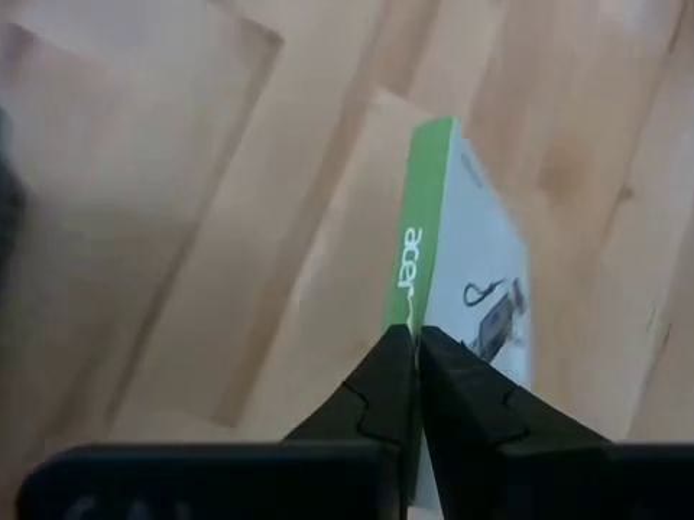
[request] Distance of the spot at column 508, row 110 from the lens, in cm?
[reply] 21.6 centimeters
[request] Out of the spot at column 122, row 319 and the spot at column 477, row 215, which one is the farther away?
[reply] The spot at column 122, row 319
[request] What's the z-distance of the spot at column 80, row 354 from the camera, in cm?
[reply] 17.3 centimeters
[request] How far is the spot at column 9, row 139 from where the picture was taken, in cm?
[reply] 17.3 centimeters
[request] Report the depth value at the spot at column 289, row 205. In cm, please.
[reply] 19.2 centimeters
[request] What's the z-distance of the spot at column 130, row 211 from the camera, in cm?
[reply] 18.0 centimeters
